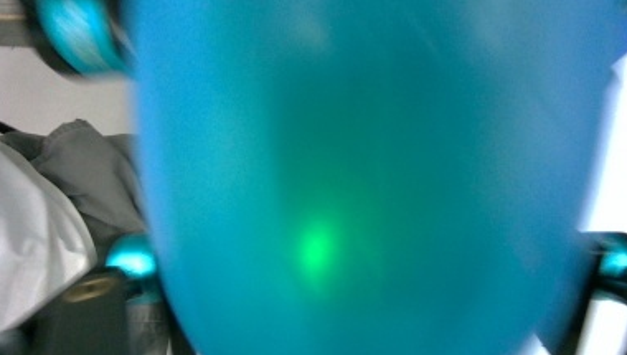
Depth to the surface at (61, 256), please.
Approx. 31 cm
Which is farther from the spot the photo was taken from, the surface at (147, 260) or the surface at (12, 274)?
The surface at (12, 274)
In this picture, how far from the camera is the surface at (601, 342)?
Approx. 26 cm
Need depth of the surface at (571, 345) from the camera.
Approx. 7 cm
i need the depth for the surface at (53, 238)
Approx. 30 cm
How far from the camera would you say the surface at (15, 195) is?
Approx. 29 cm
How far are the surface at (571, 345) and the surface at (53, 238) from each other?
Approx. 36 cm
